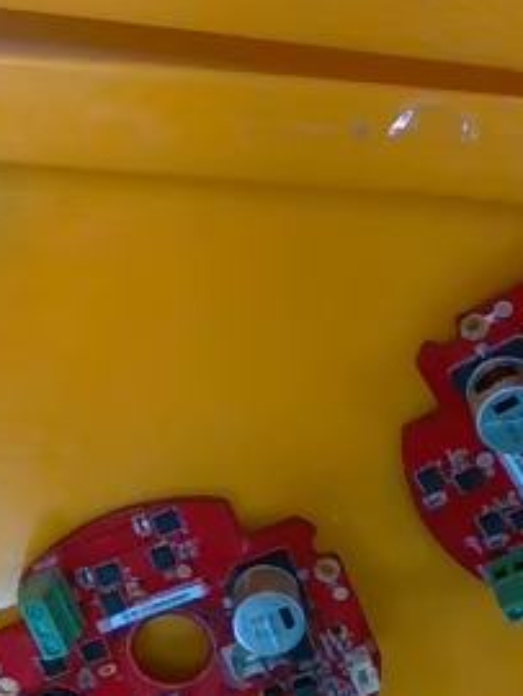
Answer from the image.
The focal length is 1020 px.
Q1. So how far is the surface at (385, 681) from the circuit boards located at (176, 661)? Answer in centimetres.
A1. 6

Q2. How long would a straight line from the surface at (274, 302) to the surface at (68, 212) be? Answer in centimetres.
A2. 5

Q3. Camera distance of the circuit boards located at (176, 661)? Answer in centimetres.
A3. 25

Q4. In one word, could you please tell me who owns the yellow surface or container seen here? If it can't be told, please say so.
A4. Unknown

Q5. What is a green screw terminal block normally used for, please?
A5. Connecting electrical wires

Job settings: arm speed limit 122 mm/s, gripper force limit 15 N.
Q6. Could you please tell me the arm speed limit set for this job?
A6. 122 mm/s

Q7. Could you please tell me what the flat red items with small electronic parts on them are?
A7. Printed circuit boards

